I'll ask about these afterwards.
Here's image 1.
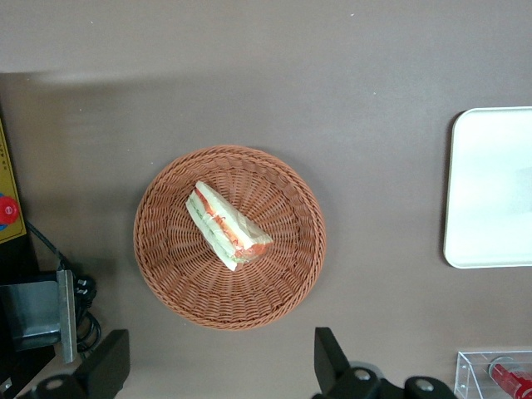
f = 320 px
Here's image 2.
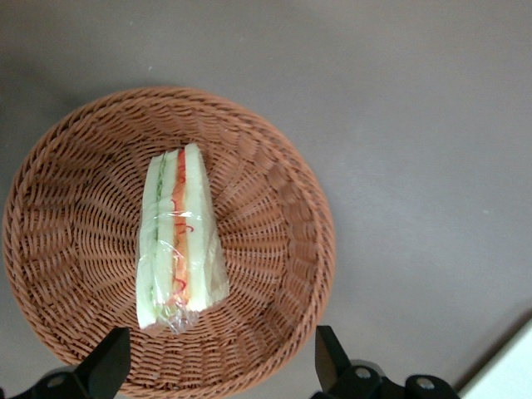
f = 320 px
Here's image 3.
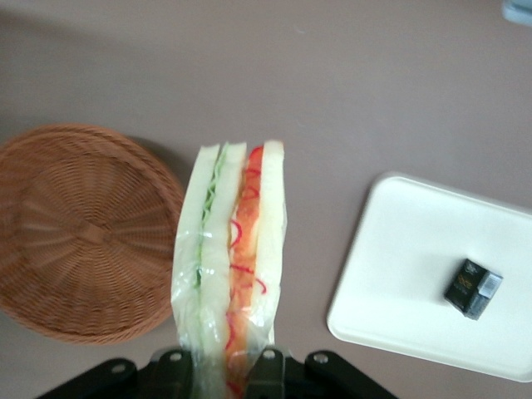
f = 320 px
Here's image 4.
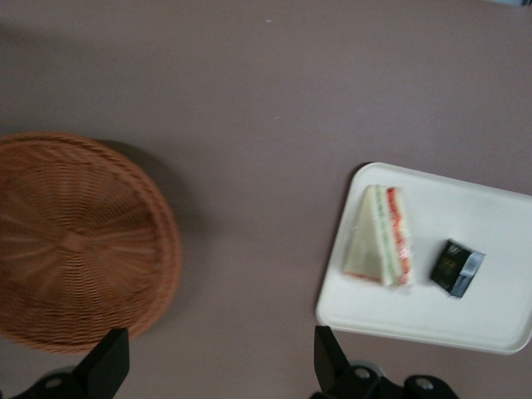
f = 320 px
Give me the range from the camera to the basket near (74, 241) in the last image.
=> 43.6 cm
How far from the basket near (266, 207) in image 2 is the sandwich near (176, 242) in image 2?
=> 11.0 cm
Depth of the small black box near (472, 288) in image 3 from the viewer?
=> 45.7 cm
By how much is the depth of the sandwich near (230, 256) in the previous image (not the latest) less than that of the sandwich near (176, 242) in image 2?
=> 9.9 cm
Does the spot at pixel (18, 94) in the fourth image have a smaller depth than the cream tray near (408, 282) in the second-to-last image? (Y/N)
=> Y
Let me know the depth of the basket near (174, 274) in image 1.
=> 53.1 cm
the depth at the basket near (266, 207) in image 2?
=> 31.6 cm
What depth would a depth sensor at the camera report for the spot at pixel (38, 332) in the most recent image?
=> 43.4 cm
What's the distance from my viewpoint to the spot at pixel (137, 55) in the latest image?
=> 40.4 cm
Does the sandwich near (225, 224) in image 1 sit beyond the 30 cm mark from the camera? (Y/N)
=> Y
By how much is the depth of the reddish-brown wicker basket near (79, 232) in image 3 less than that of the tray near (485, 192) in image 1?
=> 8.8 cm
